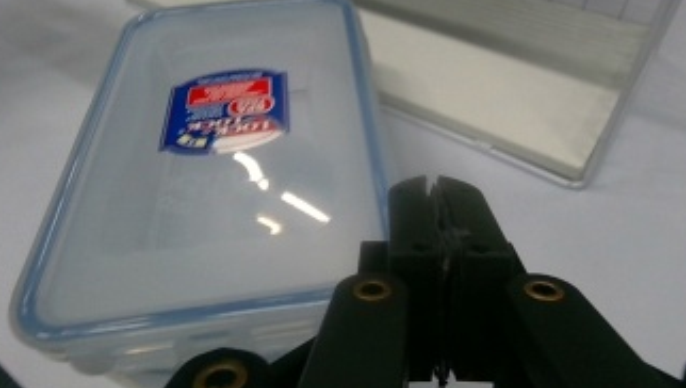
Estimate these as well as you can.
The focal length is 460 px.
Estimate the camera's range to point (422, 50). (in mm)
310 mm.
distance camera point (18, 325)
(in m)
0.146 m.
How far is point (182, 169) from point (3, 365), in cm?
12.2 cm.
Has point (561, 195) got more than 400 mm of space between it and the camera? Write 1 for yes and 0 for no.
0
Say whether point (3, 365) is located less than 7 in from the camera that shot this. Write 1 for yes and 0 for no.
0
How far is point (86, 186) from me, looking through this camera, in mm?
181 mm.
